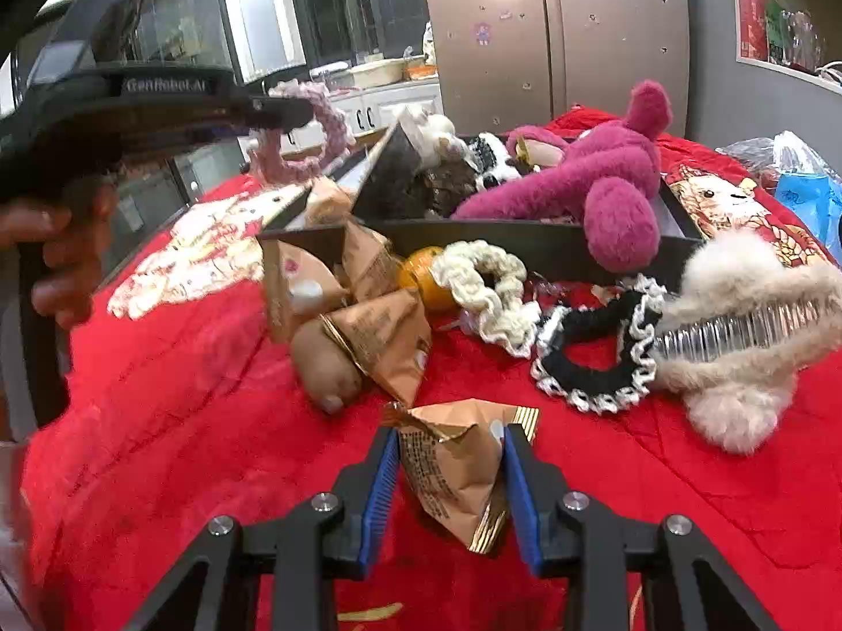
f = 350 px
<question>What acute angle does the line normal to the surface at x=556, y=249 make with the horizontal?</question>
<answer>0 deg</answer>
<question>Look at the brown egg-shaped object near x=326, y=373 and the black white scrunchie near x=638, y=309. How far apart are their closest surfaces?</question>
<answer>3.1 inches</answer>
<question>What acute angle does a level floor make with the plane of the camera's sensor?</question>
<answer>49 deg</answer>
